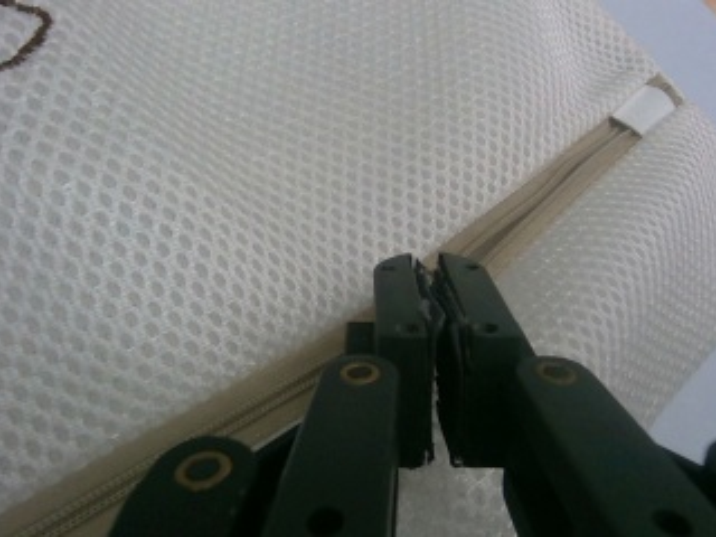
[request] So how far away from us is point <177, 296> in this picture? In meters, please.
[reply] Roughly 0.092 m
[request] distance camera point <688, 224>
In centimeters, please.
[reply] Roughly 13.7 cm
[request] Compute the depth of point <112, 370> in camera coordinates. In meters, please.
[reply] Roughly 0.086 m
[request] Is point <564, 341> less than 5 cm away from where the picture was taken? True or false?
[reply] False
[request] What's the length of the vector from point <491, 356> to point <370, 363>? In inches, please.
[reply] Roughly 0.8 in
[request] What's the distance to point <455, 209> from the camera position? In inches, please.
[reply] Roughly 4.9 in
